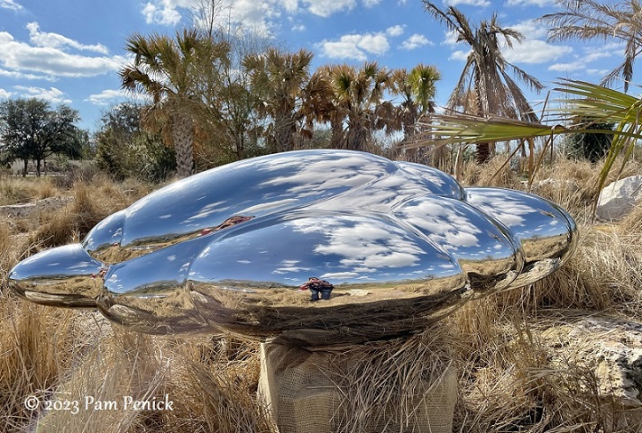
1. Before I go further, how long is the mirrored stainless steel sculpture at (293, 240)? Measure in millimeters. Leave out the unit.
1895
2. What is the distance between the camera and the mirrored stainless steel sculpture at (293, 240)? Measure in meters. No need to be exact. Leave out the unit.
1.66
